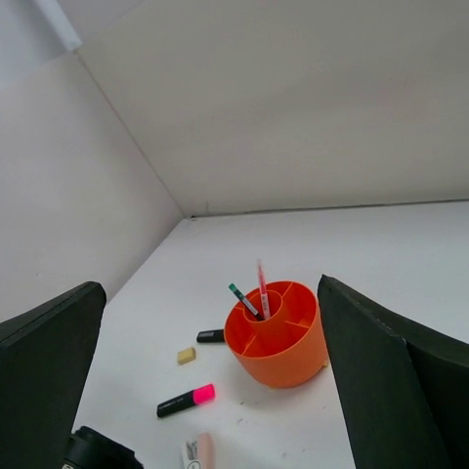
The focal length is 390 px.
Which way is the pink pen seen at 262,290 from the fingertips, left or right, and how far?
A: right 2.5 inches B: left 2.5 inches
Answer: A
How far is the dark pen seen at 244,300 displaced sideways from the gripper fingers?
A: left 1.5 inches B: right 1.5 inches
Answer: B
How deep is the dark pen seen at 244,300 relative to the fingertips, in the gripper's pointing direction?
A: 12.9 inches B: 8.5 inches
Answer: B
